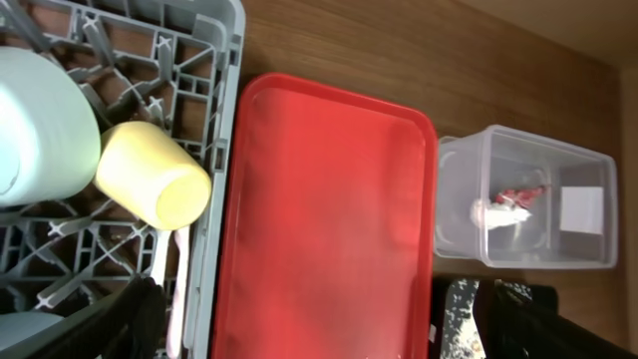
the yellow cup distance from lens (inches) ... 9
the yellow cup span (inches) ... 4
